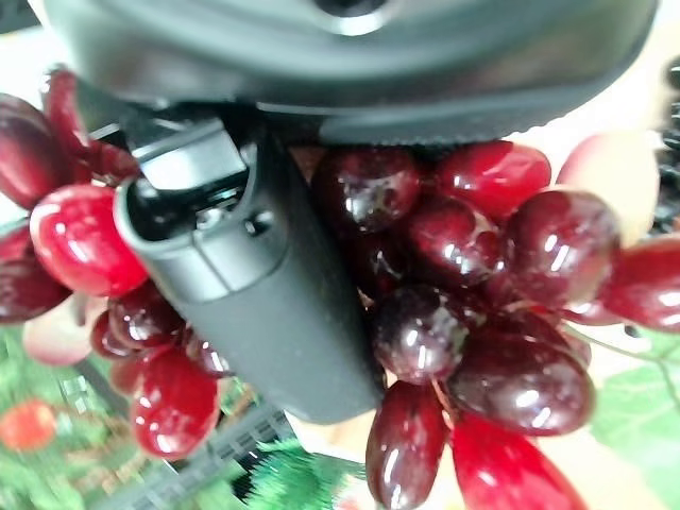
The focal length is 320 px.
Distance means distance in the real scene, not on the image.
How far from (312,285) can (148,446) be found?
0.07 m

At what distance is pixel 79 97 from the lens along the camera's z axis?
0.05m

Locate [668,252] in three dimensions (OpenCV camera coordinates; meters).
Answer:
(0.068, -0.003, 0.065)

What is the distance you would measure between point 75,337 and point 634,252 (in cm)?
17.5

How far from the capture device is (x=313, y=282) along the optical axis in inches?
2.45

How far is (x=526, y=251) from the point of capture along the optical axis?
6.8 centimetres

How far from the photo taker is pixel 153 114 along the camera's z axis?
2.08 inches

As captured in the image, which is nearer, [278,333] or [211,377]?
[278,333]

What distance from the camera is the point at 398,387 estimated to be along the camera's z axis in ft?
0.29

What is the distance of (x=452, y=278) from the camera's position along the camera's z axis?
0.247 ft

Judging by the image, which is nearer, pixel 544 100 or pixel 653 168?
pixel 544 100

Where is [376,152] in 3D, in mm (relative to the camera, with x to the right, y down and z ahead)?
(9, -25, 70)

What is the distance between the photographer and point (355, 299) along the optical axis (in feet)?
0.25

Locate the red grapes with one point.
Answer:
(469, 318)

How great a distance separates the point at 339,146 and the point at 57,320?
0.12 meters

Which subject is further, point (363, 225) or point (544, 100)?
point (363, 225)

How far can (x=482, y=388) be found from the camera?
0.07 metres

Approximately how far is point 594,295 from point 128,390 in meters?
0.12
